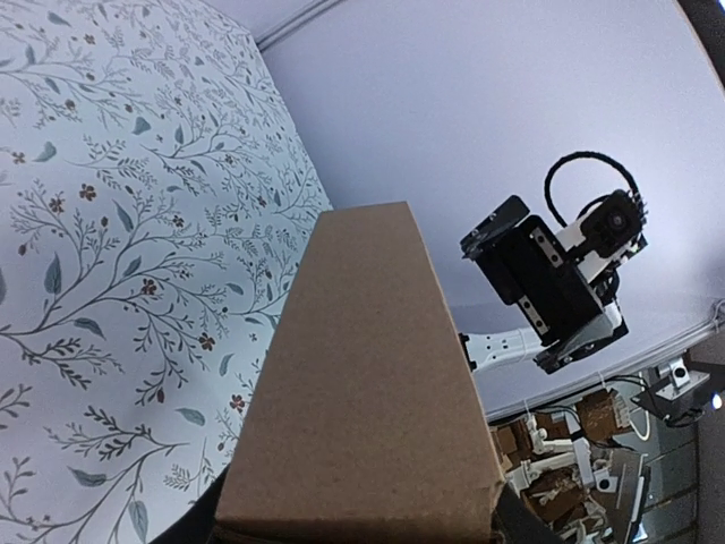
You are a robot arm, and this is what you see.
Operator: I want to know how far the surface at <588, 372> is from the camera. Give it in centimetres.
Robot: approximately 72.5 centimetres
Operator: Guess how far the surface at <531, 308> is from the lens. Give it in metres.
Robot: approximately 0.307 metres
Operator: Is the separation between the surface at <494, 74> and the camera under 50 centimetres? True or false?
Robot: false
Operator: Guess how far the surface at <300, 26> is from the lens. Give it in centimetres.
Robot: approximately 79.3 centimetres
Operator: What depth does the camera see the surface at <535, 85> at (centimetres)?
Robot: approximately 67.5 centimetres
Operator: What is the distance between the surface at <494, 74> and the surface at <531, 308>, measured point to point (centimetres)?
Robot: approximately 59.4 centimetres
